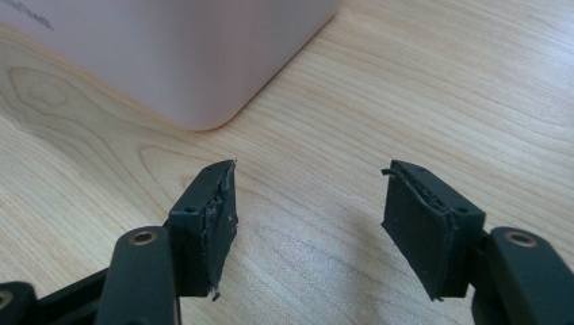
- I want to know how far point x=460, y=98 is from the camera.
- 159 mm
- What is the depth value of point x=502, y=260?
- 59 mm
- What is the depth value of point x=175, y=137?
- 141 mm
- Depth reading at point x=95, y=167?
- 132 mm
